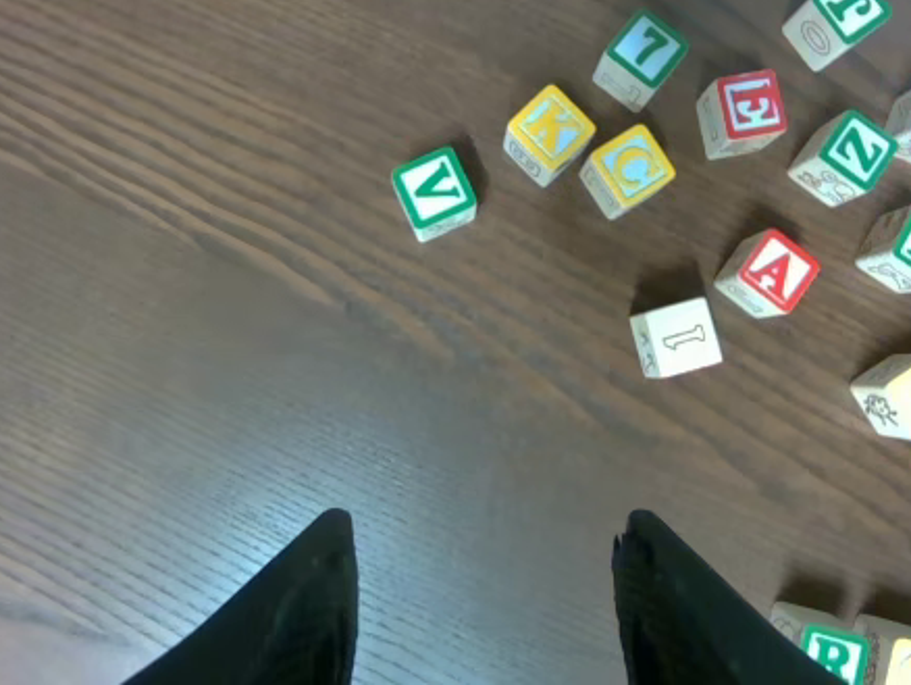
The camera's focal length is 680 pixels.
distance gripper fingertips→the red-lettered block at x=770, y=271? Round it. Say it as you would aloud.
twenty-five centimetres
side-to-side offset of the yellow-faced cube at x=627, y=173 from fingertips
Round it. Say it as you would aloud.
right by seven centimetres
